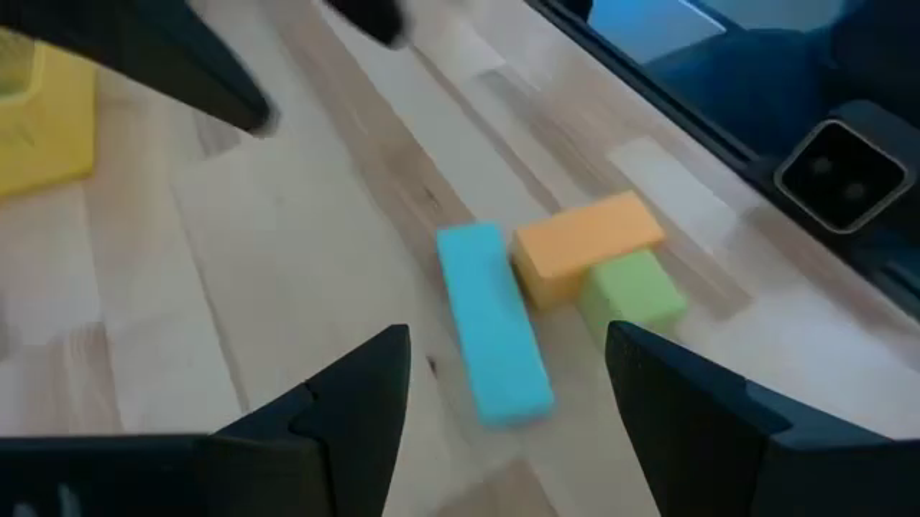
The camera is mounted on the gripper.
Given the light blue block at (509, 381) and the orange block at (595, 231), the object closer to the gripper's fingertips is the light blue block.
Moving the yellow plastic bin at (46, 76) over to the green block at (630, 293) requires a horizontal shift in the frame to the right.
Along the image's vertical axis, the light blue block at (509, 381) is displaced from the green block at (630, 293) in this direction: down.
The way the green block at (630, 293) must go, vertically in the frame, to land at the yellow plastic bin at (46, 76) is up.
